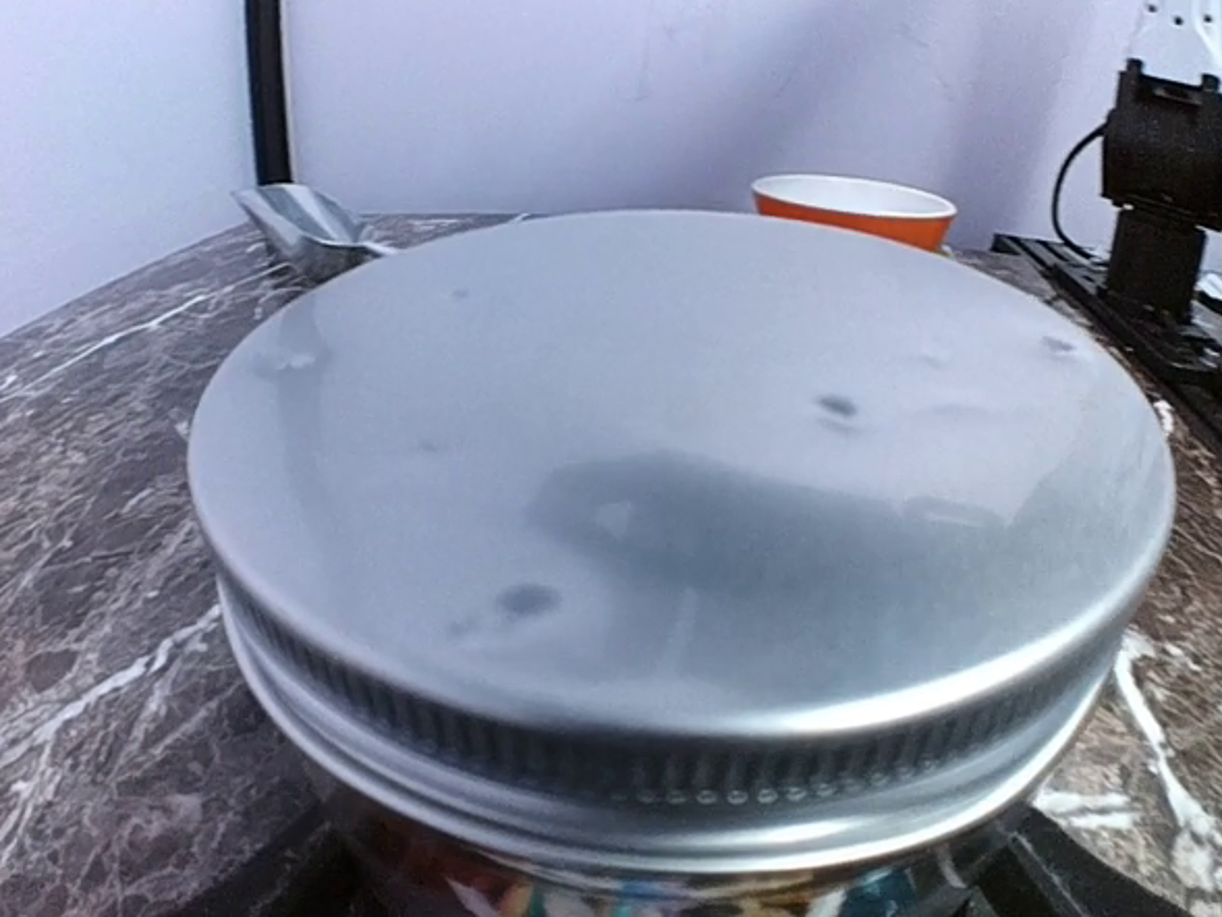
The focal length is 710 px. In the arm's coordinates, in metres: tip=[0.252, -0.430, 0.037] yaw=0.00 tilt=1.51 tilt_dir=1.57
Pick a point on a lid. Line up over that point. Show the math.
Lid: at (702, 542)
Where the gripper would land: (663, 800)
Offset right in the image ≈ 0.000 m
Offset up in the image ≈ -0.024 m, ignoring height (the point only appears above the landing spot because of the viewpoint)
Image right, in the arm's axes = (cos(yaw), sin(yaw)) = (cos(0.00), sin(0.00)) = (1.000, 0.000)
Image up, in the arm's axes = (-sin(yaw), cos(yaw)) = (0.000, 1.000)
Move = offset right × image right + offset up × image up = 0.000 × (1.000, 0.000) + (-0.024) × (0.000, 1.000) = (0.000, -0.024) m
Goal = tip + move = (0.252, -0.430) + (0.000, -0.024) = (0.252, -0.454) m
Distance to move = √(0.000² + (-0.024)²) = 0.024 m
Already lined up (within 0.02 m)? 0.024 ≥ 0.02, so no
